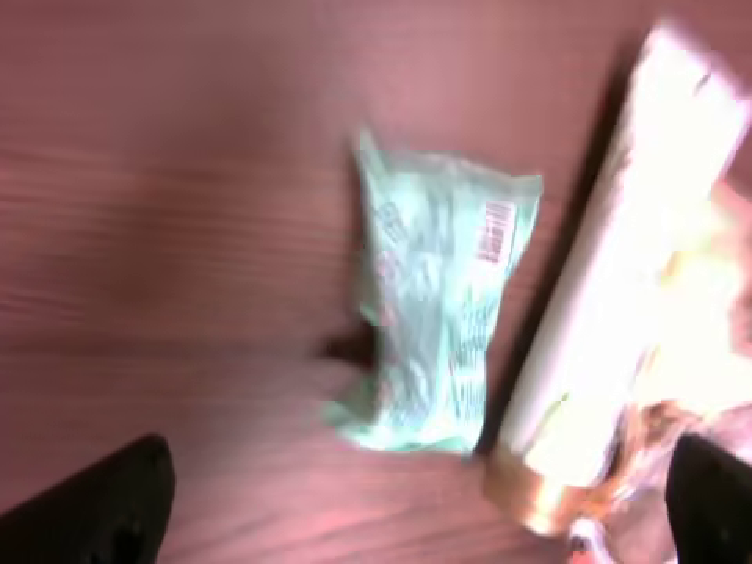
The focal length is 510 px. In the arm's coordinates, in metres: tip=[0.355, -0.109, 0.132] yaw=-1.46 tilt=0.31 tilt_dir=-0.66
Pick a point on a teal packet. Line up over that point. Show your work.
Teal packet: pixel (434, 298)
Going straight down, the gripper lands at: (341, 287)
Offset right in the picture ≈ 0.035 m
Offset up in the picture ≈ 0.000 m
Picture right, in the arm's axes = (cos(yaw), sin(yaw)) = (cos(-1.46), sin(-1.46)) = (0.111, -0.994)
Picture up, in the arm's axes = (-sin(yaw), cos(yaw)) = (0.994, 0.111)
Move = offset right × picture right + offset up × picture up = 0.035 × (0.111, -0.994) + 0.000 × (0.994, 0.111) = (0.004, -0.035) m
New position = tip + move = (0.355, -0.109) + (0.004, -0.035) = (0.359, -0.144) m
Distance to move = √(0.004² + (-0.035)²) = 0.035 m
Already lined up (within 0.02 m)? 0.035 ≥ 0.02, so no
